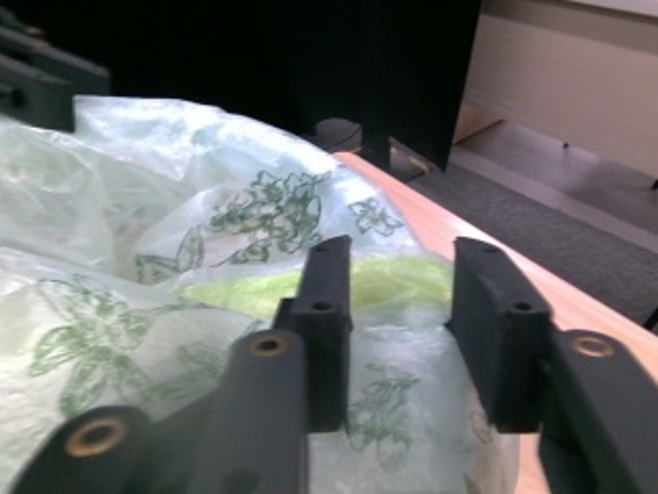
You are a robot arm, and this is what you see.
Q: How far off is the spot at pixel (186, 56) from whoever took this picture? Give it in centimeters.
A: roughly 136.0 centimeters
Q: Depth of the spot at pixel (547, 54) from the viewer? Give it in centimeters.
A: roughly 141.4 centimeters
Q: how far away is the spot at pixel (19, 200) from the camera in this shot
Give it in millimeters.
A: roughly 198 millimeters
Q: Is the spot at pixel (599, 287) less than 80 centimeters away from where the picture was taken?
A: no
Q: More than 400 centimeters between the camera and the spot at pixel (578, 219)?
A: no
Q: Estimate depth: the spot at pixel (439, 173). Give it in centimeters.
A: roughly 184.6 centimeters
